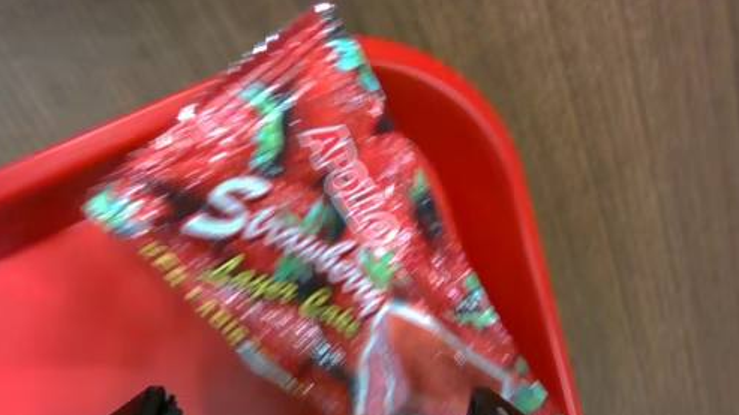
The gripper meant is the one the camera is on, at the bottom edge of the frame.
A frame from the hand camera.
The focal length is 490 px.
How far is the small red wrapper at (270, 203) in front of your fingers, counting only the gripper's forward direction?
1.6cm.
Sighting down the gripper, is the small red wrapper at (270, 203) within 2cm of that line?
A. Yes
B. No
B.
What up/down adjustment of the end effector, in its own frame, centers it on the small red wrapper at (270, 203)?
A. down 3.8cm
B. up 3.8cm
B.
